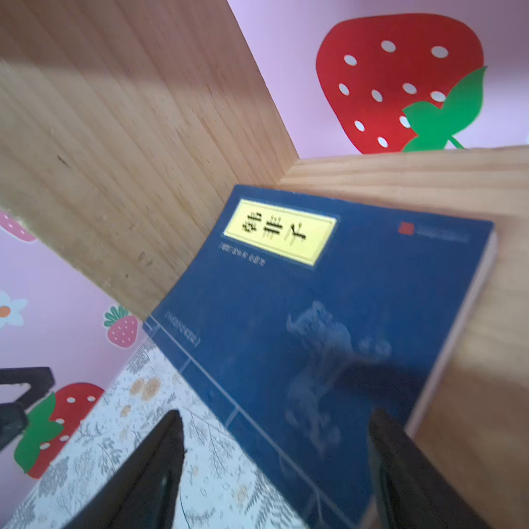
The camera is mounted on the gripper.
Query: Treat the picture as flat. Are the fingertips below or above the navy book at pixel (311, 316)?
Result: below
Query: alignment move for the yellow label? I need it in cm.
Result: right by 1.2 cm, then up by 1.7 cm
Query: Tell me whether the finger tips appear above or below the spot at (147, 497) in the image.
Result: above
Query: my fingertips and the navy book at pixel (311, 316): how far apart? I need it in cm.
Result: 5.9 cm
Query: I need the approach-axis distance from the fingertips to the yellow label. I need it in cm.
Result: 11.4 cm
